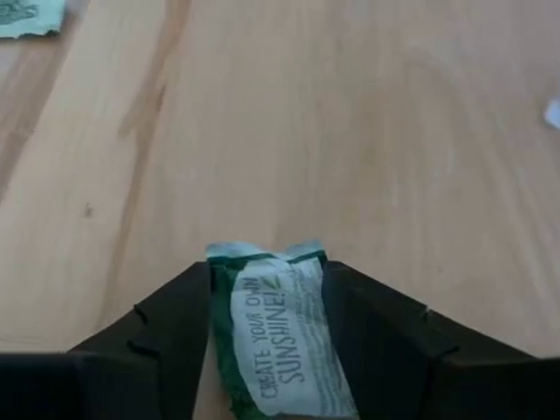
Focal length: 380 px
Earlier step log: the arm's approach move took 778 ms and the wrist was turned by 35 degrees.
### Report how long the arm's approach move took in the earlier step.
The approach move took 778 ms.

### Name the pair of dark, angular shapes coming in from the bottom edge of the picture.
The gripper's jaws

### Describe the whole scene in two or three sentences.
A light wooden surface with visible grain fills most of the view. Two black gripper jaws at the bottom flank a green-and-white packet printed with "CREATE YOUR OWN SUNSHINE!". Part of a pale green item shows at the top left corner, and a small whitish object is cut off at the right edge.

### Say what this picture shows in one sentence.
A small green-and-white packet sits between the dark jaws of a gripper above a light wooden surface.

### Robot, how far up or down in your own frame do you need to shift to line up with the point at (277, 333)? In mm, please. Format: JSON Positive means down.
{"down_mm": 8}

